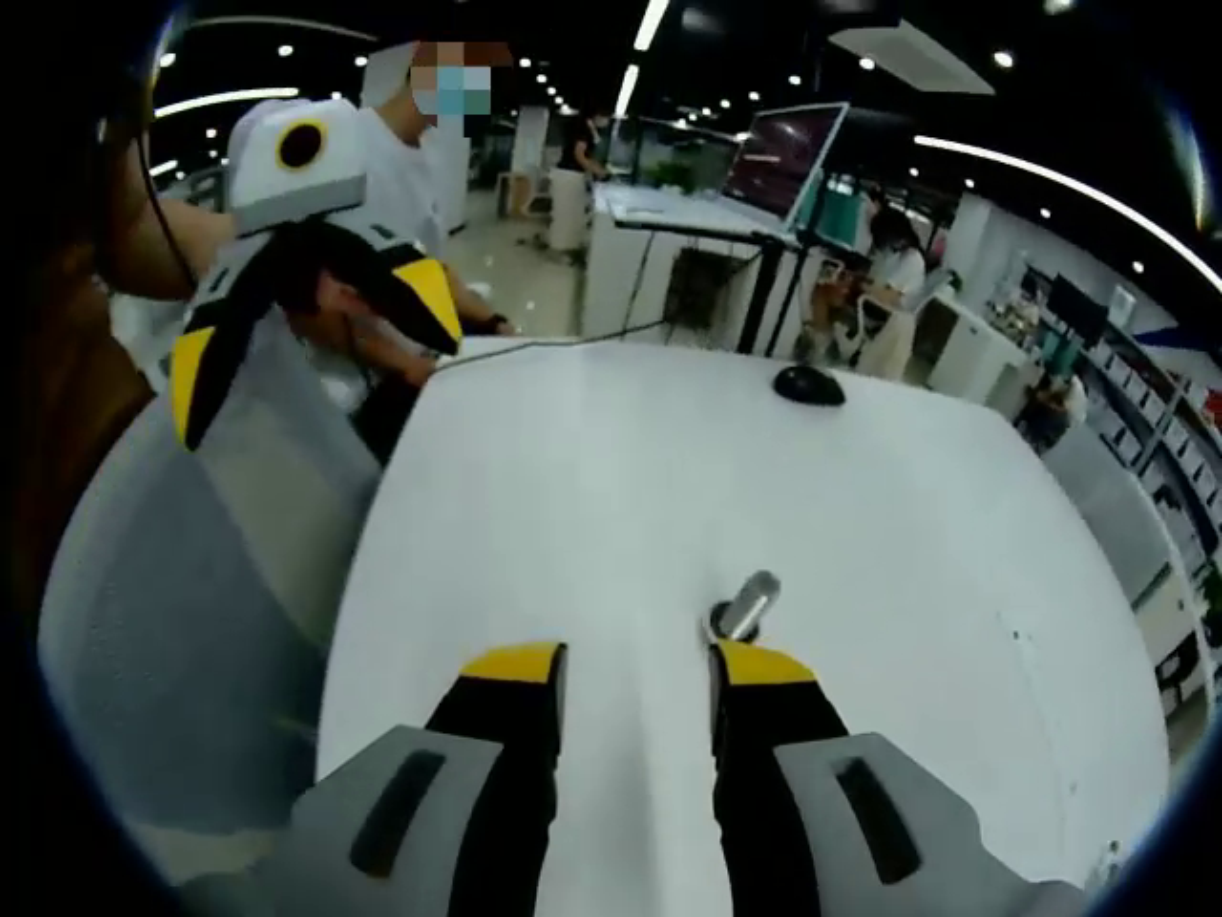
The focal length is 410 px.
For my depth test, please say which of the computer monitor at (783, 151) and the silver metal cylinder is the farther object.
The computer monitor
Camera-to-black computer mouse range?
468 mm
